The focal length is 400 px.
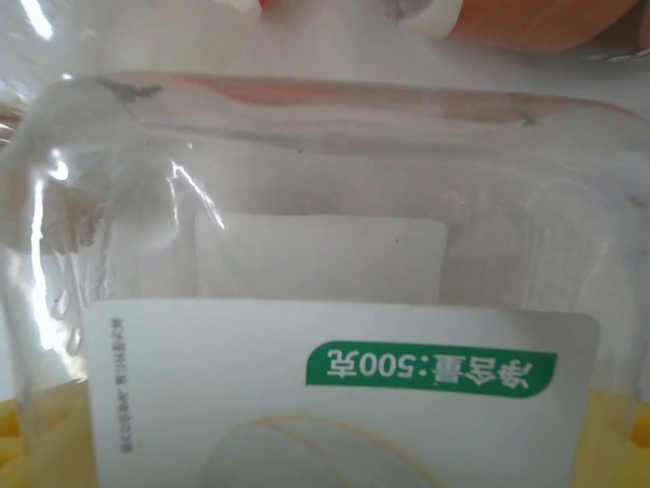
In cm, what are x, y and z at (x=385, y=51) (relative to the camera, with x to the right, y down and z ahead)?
(1.9, -5.8, 12.0)

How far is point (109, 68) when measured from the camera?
111 millimetres

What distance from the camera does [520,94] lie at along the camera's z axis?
12.3cm

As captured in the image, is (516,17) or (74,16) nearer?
(516,17)

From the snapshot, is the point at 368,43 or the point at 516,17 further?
the point at 368,43

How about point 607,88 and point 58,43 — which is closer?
point 58,43

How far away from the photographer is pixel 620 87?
130 millimetres

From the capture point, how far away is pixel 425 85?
0.402 ft

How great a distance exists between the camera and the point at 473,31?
0.291ft

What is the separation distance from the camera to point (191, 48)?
0.372 ft

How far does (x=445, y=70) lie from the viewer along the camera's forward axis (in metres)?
0.123

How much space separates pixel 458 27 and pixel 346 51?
0.040m

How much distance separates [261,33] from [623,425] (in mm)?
124

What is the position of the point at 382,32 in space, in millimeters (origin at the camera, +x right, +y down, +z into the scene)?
(18, -63, 119)

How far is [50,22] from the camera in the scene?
0.108 m

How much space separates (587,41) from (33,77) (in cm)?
14.4

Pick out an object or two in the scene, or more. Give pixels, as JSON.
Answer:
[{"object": "white label", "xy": [325, 305]}]

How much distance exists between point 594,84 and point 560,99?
0.055ft
